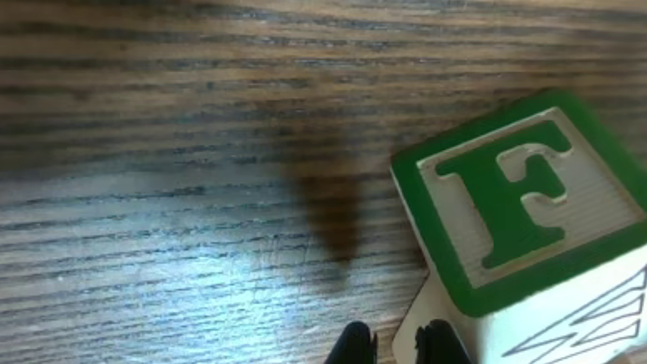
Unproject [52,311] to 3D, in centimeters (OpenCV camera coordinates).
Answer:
(-4.1, 2.0, 8.8)

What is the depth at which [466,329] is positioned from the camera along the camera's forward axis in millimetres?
68

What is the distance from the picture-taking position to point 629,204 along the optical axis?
0.066m

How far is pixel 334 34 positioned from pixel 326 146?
1.8 cm

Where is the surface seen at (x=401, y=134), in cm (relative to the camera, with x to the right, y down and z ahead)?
(1.2, -0.7, 7.9)

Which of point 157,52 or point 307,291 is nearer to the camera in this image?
point 157,52

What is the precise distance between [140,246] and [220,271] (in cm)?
1.4

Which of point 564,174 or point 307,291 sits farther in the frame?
point 307,291

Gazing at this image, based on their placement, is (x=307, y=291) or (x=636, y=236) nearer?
(x=636, y=236)

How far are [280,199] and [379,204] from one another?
16 mm

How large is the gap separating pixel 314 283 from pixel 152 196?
0.035 m

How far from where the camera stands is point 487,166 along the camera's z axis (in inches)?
2.95

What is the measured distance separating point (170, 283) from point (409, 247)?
0.041 m

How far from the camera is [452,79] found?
0.243 ft

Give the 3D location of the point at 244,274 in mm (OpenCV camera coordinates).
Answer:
(-13, 15, 93)

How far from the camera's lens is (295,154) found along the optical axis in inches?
3.05

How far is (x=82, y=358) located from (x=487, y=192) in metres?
0.073

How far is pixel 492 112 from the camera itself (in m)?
0.080

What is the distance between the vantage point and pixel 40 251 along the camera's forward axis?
80 millimetres

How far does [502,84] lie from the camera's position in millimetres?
76

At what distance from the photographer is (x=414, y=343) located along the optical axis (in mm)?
109
